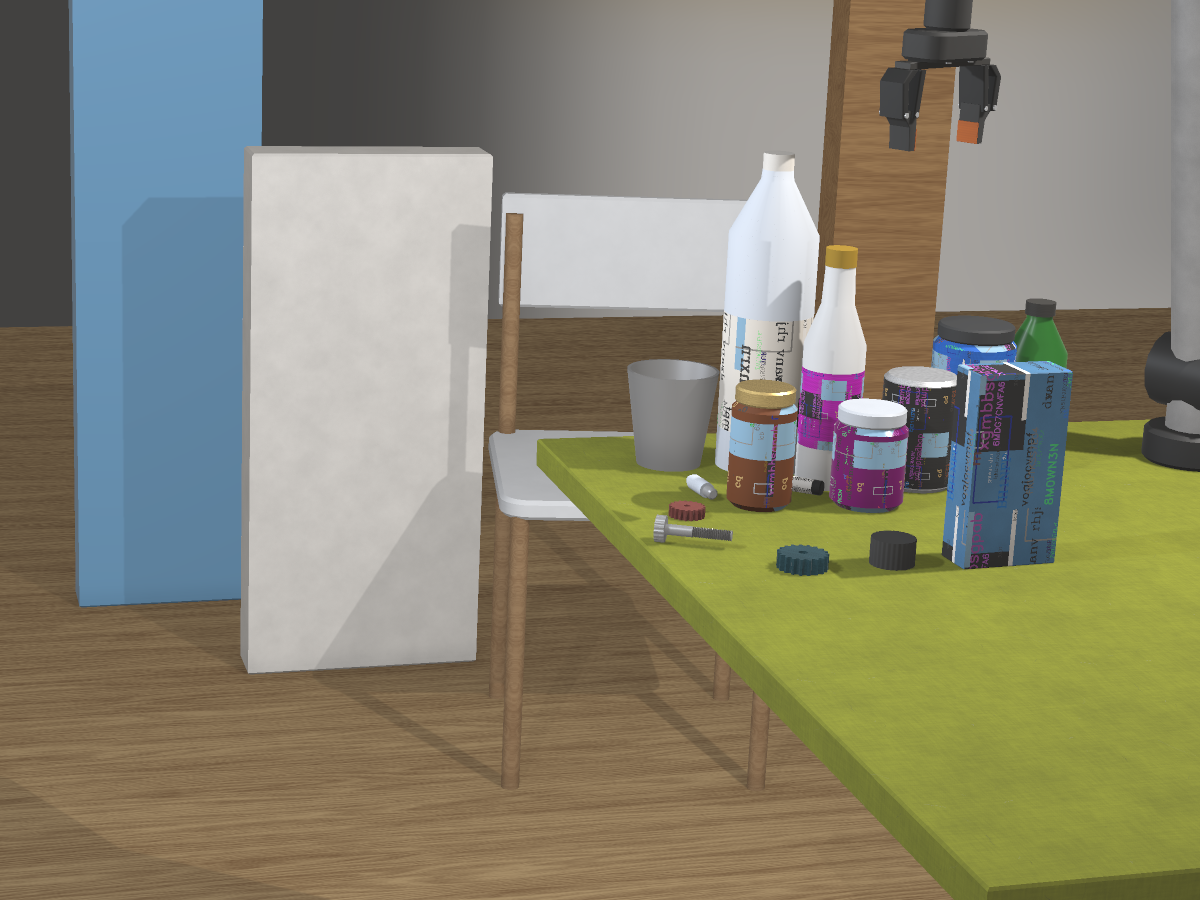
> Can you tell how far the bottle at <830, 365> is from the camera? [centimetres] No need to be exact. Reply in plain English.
The camera is 228 cm from the bottle at <830, 365>.
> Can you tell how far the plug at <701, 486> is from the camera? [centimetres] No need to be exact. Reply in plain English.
The camera is 226 cm from the plug at <701, 486>.
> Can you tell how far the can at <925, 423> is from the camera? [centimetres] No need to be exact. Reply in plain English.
The camera is 230 cm from the can at <925, 423>.
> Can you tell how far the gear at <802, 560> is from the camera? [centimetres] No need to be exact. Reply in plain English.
The camera is 205 cm from the gear at <802, 560>.
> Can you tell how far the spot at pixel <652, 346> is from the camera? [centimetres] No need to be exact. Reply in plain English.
The camera is 669 cm from the spot at pixel <652, 346>.
